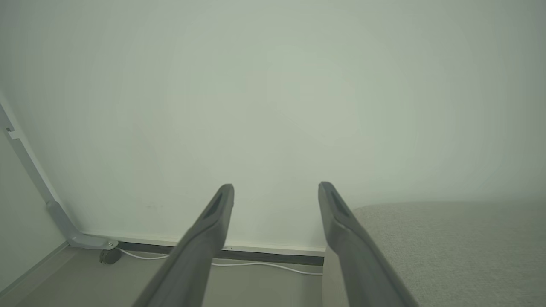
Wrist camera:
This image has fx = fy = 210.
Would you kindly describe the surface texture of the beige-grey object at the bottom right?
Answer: Fine, speckled, fabric-like texture
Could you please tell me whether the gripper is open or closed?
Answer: The gripper is open.
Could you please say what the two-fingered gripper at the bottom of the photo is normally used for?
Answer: It is normally used for grasping and holding objects.
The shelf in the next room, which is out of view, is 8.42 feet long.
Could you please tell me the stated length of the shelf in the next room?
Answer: 8.42 feet
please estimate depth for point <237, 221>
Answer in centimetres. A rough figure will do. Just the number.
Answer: 68
